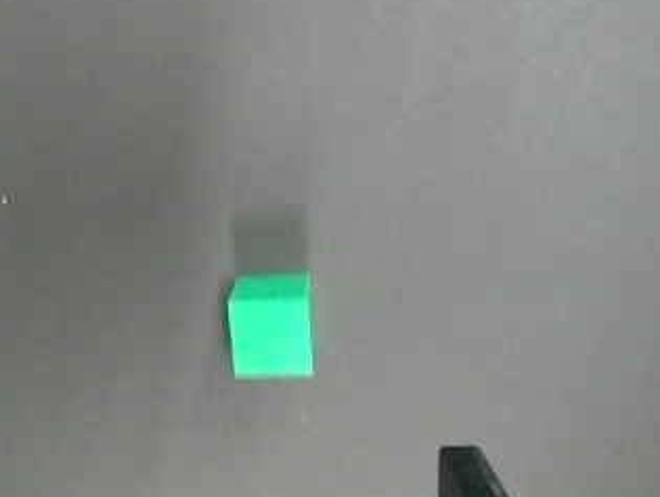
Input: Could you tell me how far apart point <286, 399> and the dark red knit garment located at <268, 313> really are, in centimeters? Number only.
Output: Dark red knit garment not found
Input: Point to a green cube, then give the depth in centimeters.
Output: <271, 326>, 35.6 cm
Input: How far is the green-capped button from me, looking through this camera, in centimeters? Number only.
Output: Can't see any green-capped button
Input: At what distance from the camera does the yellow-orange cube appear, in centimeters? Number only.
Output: Yellow-orange cube not visible
